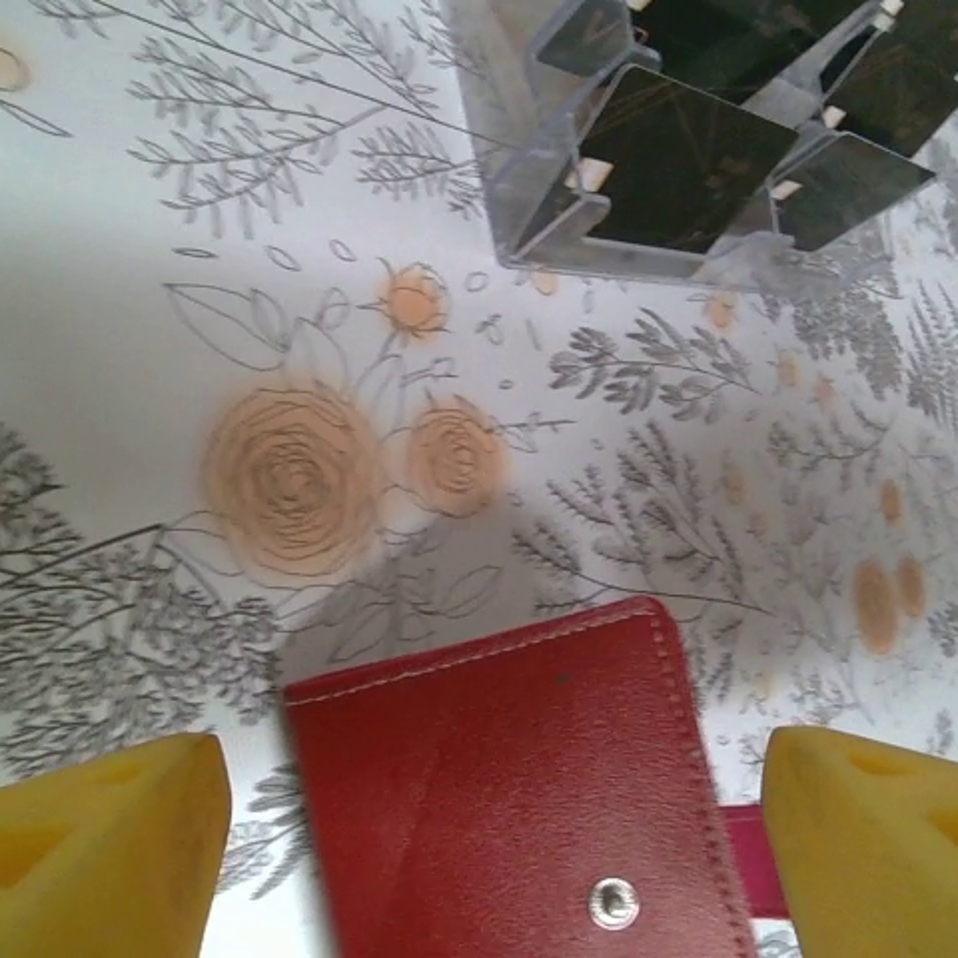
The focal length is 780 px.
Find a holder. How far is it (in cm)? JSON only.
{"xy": [495, 769], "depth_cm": 14.3}
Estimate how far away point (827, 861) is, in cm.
7.8
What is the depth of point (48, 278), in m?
0.133
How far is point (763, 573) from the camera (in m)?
0.266
